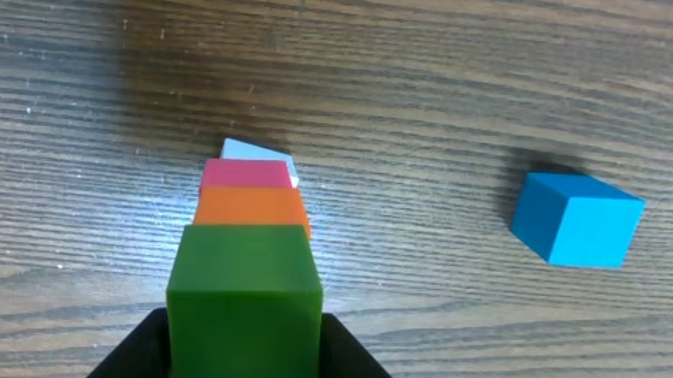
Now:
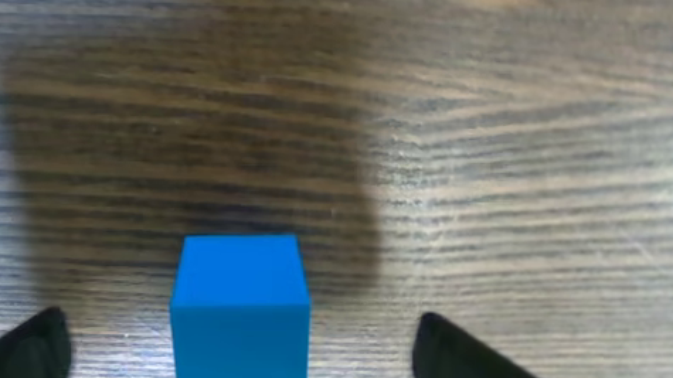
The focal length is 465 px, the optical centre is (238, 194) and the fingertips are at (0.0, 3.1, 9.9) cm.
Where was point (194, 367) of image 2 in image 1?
[574, 236]
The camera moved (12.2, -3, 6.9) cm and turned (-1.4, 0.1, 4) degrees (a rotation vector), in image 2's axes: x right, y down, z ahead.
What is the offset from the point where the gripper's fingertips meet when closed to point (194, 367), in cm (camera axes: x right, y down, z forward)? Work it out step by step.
Same point in image 1: (574, 236)
Lens distortion: small
Corrected for the turn = (574, 236) rotated by (1.4, -0.1, -4) degrees = (574, 201)
Parallax in x = 574 − 194 = 380 px
Pixels from centre = 574 − 238 = 336 px
Depth = (focal length × move right − pixels from centre × move ahead) ÷ parallax = (465 × 12.2 − 336 × 6.9) ÷ 380 = (5673 − 2318.4) ÷ 380 = 3354.6 ÷ 380 = 8.8 cm
Right of the camera = (x − centre x) × depth ÷ focal length = (194 − 238) × 8.8 ÷ 465 = -0.8 cm
Down from the camera = (y − centre y) × depth ÷ focal length = (367 − 194) × 8.8 ÷ 465 = 3.3 cm
Offset = (right, down, depth) − fingertips = (-0.8, 3.3, 8.8) − (0.0, 3.1, 9.9) = (-0.8, 0.2, -1.1) cm
Would the fingertips close on that exact spot? yes
